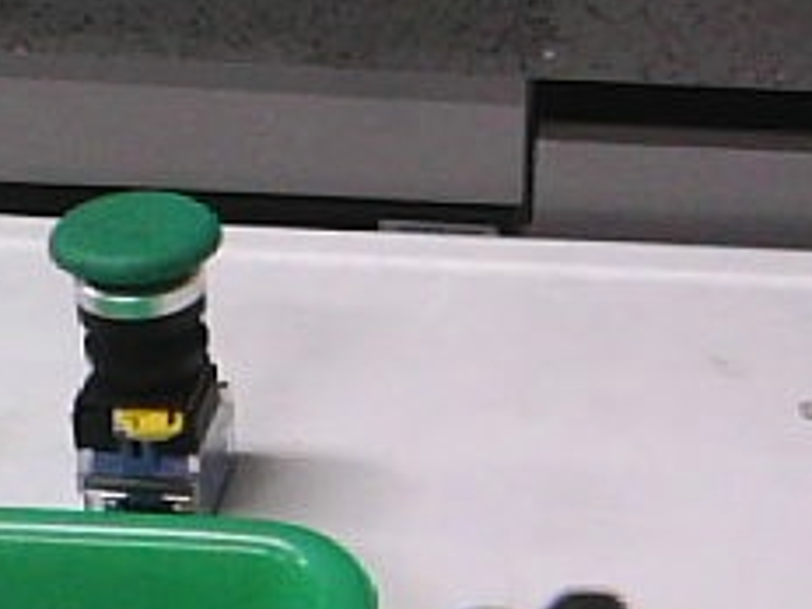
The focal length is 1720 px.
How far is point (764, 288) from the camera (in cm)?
52.8
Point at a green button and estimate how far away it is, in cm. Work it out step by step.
Pixel: (131, 243)
Edges: (50, 241), (218, 241)
Span in pixels = 218 - 50 = 168 px
Actual span: about 3.7 cm
Depth = focal length * actual span / span in pixels = 1720 * 3.7 / 168 = 37.9 cm
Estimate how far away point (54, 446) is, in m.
0.45
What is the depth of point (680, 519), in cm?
42.7
